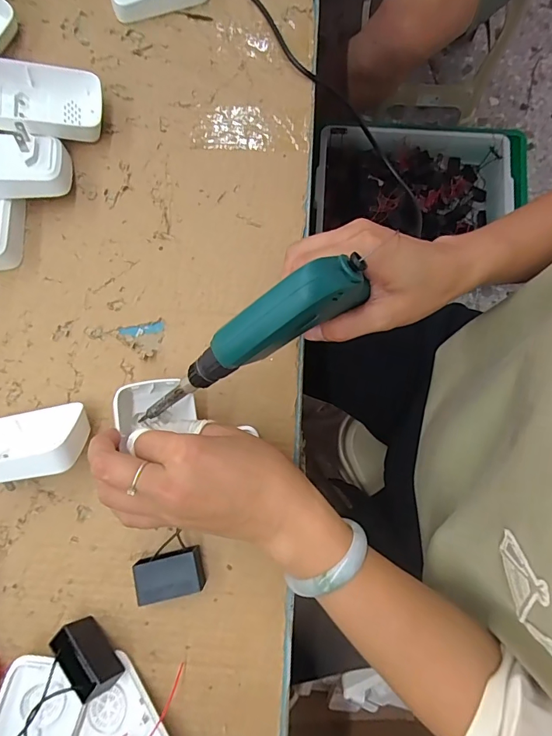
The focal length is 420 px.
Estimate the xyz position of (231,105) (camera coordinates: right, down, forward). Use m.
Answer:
(-0.042, -0.250, 0.384)

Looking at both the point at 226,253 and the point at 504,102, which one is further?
the point at 504,102

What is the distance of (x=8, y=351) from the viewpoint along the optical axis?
1.186 feet

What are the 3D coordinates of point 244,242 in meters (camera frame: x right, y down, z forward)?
(-0.028, -0.112, 0.368)

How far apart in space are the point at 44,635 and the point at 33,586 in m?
0.04

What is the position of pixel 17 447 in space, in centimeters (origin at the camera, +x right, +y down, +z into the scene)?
(-20.4, 6.1, 33.7)

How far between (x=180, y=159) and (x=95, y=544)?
1.106 ft

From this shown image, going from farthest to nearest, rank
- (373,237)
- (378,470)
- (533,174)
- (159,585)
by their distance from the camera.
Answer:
(533,174)
(378,470)
(159,585)
(373,237)

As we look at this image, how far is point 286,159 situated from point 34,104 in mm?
234

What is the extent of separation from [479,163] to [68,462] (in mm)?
1229

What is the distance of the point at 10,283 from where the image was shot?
368 mm

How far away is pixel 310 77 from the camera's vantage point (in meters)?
0.38

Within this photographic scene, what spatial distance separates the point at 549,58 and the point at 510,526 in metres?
1.54

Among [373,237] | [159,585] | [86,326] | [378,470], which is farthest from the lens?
[378,470]

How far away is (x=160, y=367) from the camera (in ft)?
1.18

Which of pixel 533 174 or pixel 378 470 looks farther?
pixel 533 174

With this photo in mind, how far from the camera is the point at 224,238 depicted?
36.9 centimetres

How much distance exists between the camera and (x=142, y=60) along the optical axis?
38.7 cm

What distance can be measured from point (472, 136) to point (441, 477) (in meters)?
1.04

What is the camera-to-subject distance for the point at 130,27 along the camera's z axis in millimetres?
390

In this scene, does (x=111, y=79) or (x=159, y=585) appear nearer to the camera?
(x=159, y=585)

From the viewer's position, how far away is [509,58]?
1165 millimetres

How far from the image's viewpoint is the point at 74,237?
37.1cm
